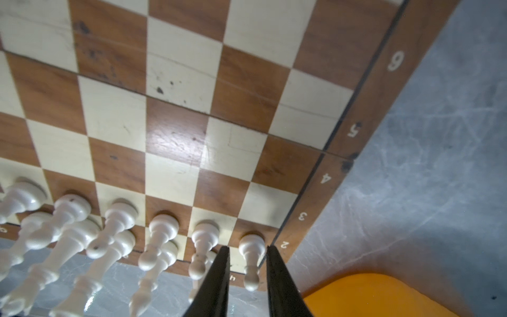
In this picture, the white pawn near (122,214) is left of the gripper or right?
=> Left
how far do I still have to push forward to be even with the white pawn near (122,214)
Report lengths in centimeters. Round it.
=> About 1 cm
